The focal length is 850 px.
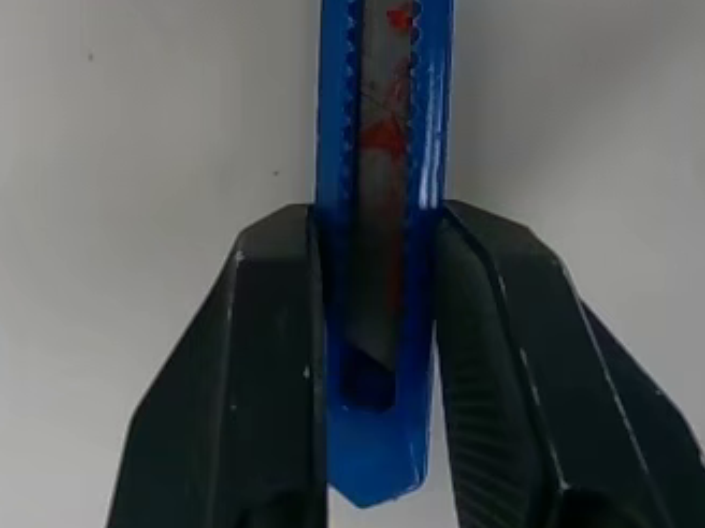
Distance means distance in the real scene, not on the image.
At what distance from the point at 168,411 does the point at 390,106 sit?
45mm

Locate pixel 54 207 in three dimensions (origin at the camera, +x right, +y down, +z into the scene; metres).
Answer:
(-0.039, -0.007, 0.109)

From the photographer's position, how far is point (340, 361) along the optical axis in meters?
0.098

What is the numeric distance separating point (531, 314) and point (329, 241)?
0.097ft

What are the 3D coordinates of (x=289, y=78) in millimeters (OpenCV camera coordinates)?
(-8, -23, 103)

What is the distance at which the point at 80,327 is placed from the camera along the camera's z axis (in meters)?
0.110

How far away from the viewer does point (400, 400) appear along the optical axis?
97mm

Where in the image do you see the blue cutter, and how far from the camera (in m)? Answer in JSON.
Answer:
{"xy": [387, 59], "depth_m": 0.096}

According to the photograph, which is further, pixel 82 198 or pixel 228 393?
pixel 82 198

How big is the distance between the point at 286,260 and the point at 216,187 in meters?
0.031

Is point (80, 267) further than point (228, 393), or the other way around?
point (80, 267)

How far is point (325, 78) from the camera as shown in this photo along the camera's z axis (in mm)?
94

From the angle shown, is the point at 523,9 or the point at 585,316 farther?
the point at 523,9

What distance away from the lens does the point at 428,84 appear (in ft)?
0.298

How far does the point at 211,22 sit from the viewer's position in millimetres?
104

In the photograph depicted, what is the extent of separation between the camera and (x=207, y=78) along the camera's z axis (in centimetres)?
10.5

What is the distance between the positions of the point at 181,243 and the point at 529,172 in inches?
1.80

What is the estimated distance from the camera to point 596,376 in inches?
2.70
